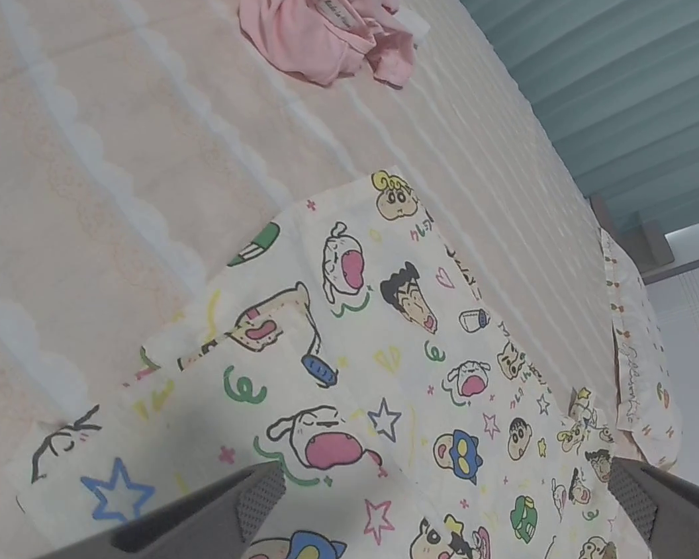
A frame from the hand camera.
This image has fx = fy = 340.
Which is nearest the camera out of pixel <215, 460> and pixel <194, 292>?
Pixel <215, 460>.
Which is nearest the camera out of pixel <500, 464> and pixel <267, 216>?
Pixel <267, 216>.
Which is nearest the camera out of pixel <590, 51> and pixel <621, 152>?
Pixel <590, 51>.
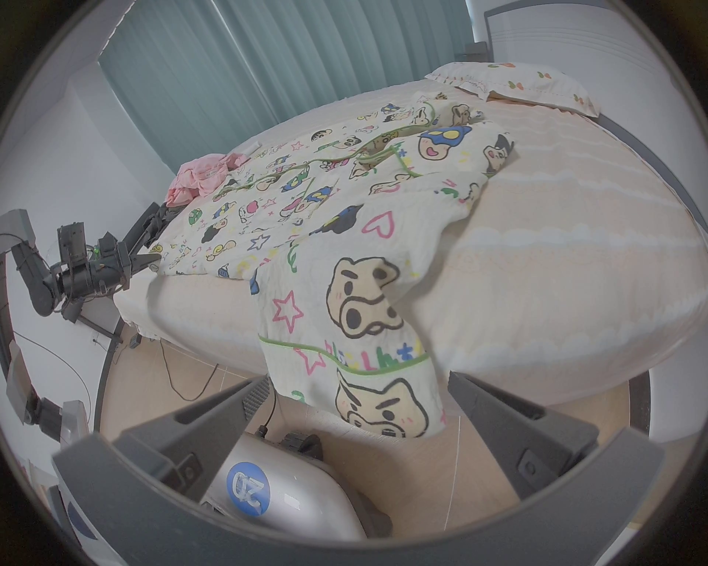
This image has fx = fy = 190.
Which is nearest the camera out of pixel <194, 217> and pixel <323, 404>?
Pixel <323, 404>.
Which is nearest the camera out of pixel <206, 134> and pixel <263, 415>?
Pixel <263, 415>.
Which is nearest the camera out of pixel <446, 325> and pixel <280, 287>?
Pixel <446, 325>.
